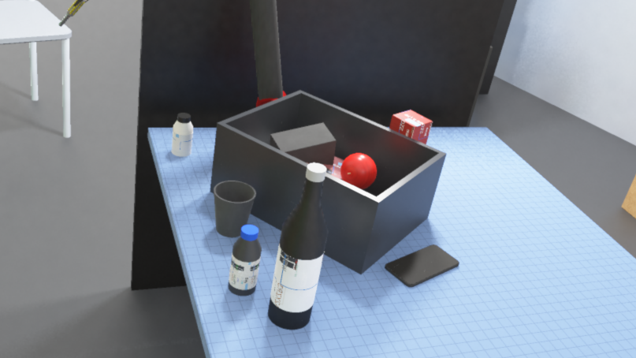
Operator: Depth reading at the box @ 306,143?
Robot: 1.49 metres
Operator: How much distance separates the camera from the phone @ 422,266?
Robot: 1.39 metres
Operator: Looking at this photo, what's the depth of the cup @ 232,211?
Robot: 1.34 metres
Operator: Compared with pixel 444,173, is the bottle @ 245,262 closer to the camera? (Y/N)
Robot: Y
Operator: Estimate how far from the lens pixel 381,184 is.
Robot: 1.60 metres
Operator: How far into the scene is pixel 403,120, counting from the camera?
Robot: 1.54 metres
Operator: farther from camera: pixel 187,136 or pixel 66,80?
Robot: Pixel 66,80
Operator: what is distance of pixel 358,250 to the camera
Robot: 1.33 metres
